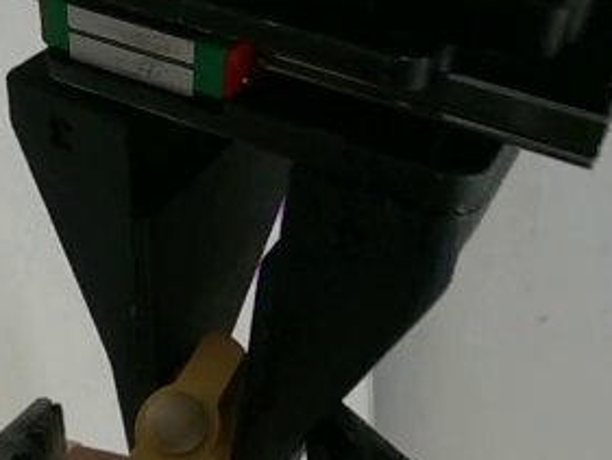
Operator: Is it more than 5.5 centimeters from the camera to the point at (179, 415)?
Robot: yes
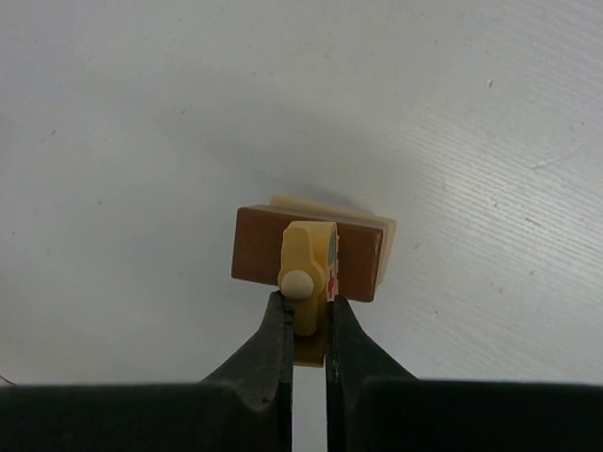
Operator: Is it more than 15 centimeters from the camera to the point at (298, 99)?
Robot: yes
